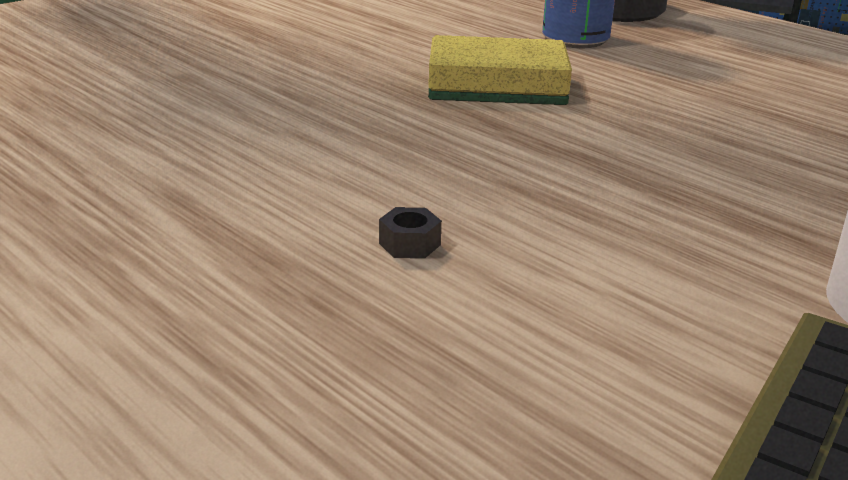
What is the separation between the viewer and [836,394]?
333 millimetres

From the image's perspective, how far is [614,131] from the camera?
58.3cm

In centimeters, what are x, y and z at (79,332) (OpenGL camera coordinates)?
(-13.9, -3.7, -38.3)

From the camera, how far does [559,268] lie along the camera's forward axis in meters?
0.44

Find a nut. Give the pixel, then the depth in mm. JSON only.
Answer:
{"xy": [410, 232], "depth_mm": 435}

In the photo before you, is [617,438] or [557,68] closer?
[617,438]

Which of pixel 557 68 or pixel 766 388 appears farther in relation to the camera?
pixel 557 68

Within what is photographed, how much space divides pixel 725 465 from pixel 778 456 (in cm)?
1.7

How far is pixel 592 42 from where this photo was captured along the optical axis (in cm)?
72.2

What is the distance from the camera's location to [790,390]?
334mm

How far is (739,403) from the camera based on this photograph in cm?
35.4

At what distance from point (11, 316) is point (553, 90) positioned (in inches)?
14.25

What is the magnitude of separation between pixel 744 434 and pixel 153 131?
0.39 m

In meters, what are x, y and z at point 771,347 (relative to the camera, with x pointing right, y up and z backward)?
(0.142, -0.044, -0.386)

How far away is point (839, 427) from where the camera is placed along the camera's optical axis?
1.041 ft

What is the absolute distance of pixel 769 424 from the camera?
322 mm

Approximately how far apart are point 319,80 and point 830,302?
368 millimetres

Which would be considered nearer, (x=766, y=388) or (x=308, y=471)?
(x=308, y=471)
